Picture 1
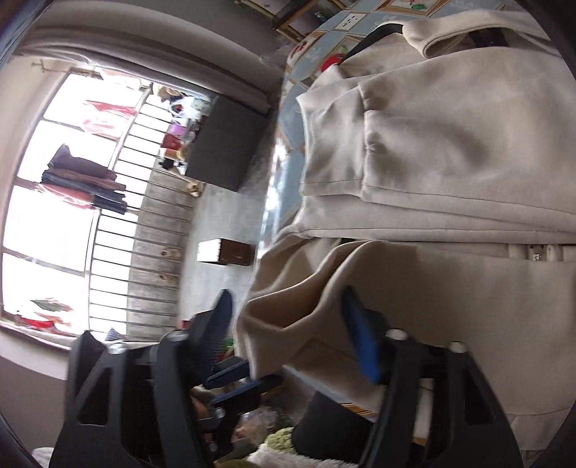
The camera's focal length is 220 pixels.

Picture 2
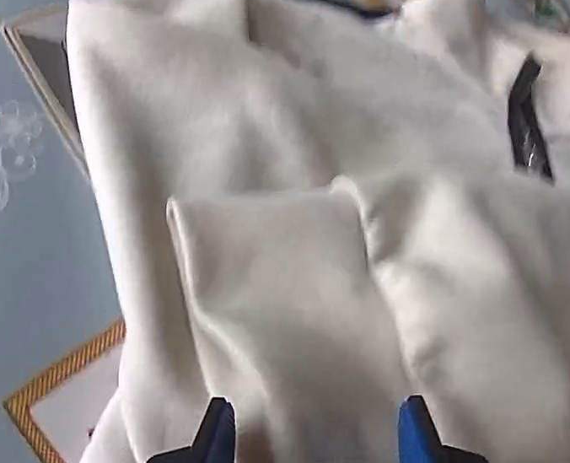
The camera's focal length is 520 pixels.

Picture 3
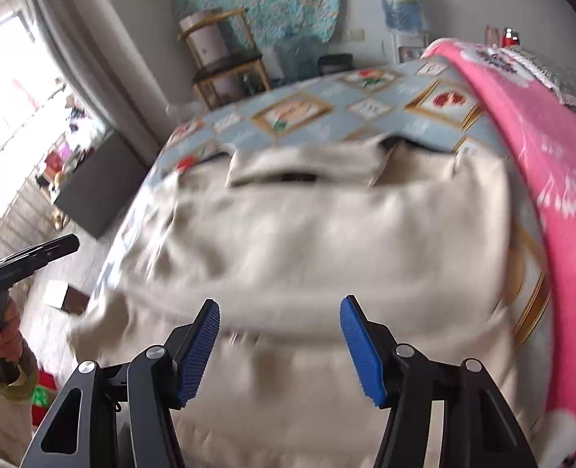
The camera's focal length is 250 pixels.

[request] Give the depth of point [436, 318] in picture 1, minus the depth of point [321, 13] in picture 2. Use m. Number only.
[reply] -0.15
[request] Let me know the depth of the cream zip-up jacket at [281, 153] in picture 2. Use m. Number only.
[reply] 0.20
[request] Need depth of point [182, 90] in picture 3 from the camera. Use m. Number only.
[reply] 1.44
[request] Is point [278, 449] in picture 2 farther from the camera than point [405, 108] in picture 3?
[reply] no
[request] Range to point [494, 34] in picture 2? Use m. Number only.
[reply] 0.30
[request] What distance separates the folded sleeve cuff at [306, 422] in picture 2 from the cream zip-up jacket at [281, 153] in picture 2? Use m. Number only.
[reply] 0.10
